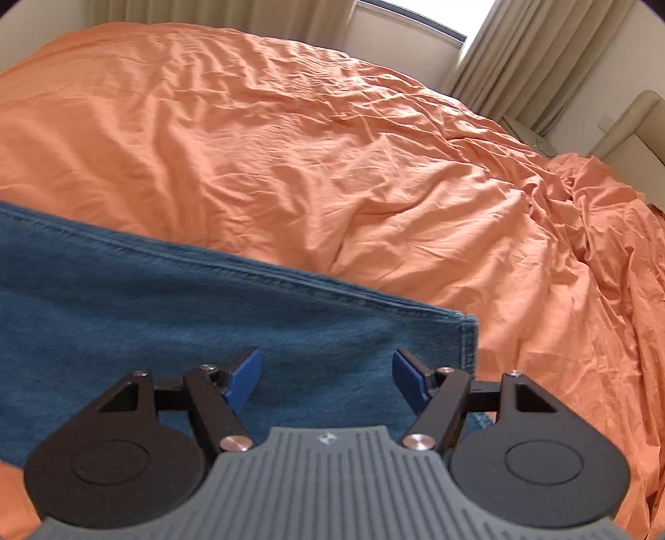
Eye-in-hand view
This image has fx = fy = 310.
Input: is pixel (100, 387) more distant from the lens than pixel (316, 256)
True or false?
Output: False
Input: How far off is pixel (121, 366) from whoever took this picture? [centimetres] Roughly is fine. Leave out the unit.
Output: 18
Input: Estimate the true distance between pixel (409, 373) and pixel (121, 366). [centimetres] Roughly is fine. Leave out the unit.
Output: 19
